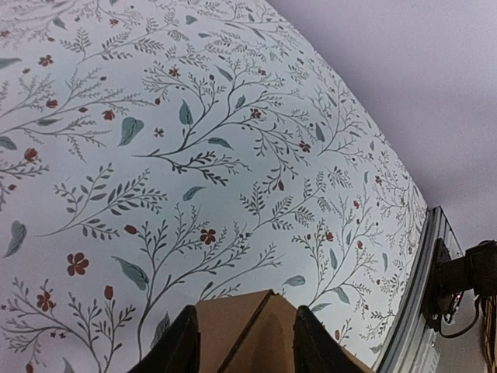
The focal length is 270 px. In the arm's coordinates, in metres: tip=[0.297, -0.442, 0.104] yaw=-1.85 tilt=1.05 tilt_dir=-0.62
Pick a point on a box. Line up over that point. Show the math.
Box: at (245, 330)
Going straight down, the gripper lands at: (174, 316)
Offset right in the picture ≈ 0.005 m
Offset up in the picture ≈ -0.005 m
Picture right, in the arm's axes = (cos(yaw), sin(yaw)) = (cos(-1.85), sin(-1.85)) = (-0.276, -0.961)
Picture up, in the arm's axes = (-sin(yaw), cos(yaw)) = (0.961, -0.276)
Move = offset right · picture right + offset up · picture up = 0.005 · (-0.276, -0.961) + (-0.005) · (0.961, -0.276) = (-0.006, -0.003) m
Goal = tip + move = (0.297, -0.442) + (-0.006, -0.003) = (0.291, -0.445) m
Length of the move = √((-0.006)² + (-0.003)²) = 0.007 m
Lined up before moving (within 0.02 m)? 0.007 < 0.02, so yes
